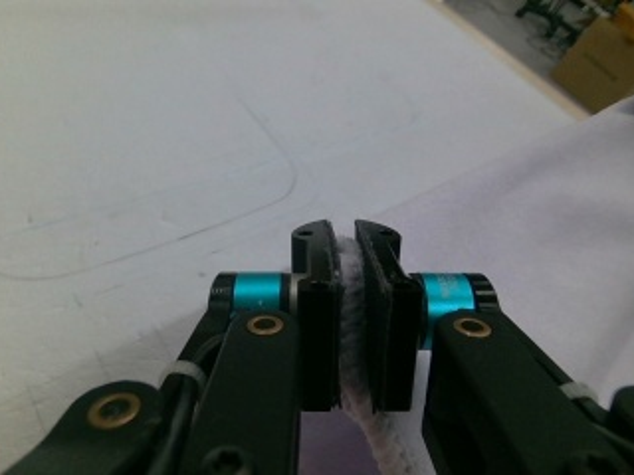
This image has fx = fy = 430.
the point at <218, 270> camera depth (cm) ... 16.9
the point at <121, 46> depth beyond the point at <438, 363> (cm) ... 16.3
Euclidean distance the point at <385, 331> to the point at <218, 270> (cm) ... 10.2
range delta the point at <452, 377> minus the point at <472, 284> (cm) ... -2.1
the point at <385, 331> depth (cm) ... 8.1
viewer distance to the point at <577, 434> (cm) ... 5.2
